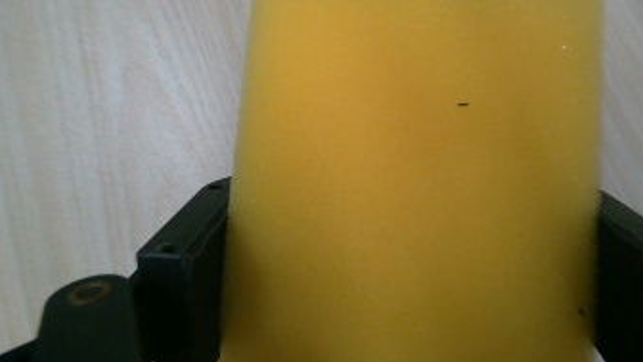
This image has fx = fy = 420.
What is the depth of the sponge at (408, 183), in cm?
7.8
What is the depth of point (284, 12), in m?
0.076
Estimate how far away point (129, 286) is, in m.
0.065
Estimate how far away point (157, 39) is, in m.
0.124
